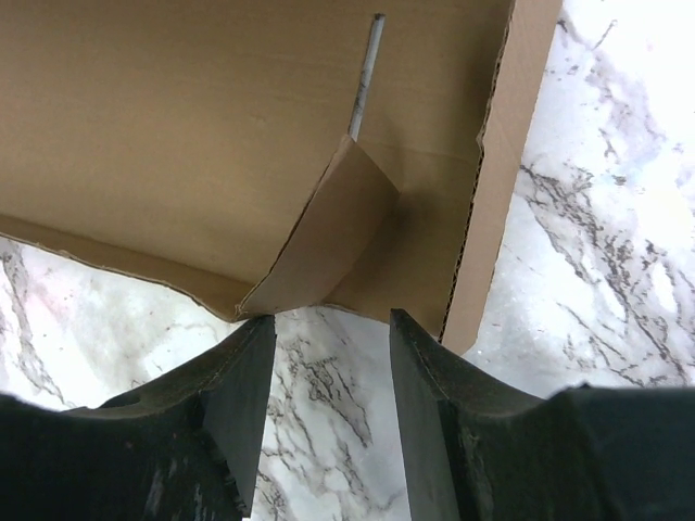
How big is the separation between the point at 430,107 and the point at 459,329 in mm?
87

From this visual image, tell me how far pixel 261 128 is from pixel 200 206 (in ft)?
0.143

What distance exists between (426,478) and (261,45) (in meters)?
0.178

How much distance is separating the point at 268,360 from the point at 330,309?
2.37 inches

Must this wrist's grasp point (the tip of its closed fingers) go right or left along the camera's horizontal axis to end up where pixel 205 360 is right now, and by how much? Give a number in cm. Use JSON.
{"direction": "left", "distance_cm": 2.7}

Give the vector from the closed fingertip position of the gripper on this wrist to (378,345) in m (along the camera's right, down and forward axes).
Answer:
(0.017, 0.014, 0.025)

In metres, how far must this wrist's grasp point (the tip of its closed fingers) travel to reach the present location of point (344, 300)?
0.026

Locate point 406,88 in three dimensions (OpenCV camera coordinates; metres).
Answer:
(0.022, -0.070, 0.170)

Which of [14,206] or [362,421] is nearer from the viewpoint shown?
[362,421]

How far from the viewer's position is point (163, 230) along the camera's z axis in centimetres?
19.1

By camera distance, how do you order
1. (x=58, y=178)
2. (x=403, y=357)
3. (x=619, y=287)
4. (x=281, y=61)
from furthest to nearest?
(x=58, y=178) > (x=281, y=61) > (x=619, y=287) > (x=403, y=357)

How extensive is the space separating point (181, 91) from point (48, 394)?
158 millimetres

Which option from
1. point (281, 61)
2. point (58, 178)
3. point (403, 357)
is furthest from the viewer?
point (58, 178)

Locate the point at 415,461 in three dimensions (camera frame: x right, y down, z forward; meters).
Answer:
(0.013, 0.041, 0.088)

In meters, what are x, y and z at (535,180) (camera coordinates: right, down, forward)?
(0.072, -0.032, 0.164)

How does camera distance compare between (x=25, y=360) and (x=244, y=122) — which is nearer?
(x=244, y=122)

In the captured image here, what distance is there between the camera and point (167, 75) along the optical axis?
190 millimetres

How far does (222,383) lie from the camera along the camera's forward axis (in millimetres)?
83

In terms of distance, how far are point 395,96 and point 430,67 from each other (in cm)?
1.7

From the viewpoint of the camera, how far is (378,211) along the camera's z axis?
16.1cm

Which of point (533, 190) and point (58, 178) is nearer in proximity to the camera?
point (533, 190)

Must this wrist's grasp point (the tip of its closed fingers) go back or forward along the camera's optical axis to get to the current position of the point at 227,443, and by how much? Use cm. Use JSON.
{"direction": "back", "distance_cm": 6.6}

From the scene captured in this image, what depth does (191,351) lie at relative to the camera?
0.190 metres

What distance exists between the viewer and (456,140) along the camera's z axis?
0.545 feet

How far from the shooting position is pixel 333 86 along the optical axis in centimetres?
17.6

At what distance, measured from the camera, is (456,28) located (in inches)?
6.55

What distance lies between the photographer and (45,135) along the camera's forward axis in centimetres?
20.2
